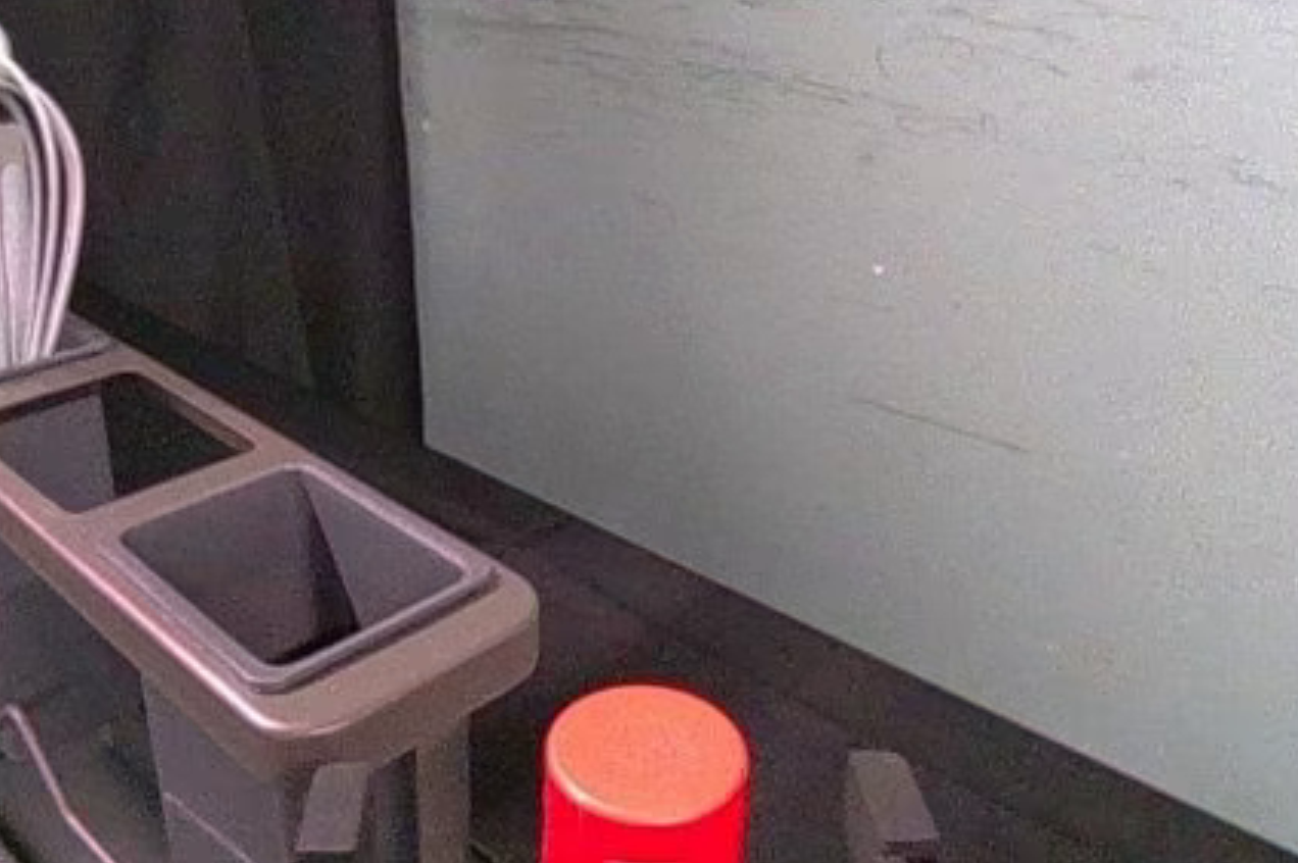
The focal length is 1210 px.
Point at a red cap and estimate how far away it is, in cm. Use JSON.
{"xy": [647, 794], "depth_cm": 16.4}
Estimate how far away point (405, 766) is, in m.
0.21
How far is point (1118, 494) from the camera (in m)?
0.72
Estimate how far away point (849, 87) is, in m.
0.76
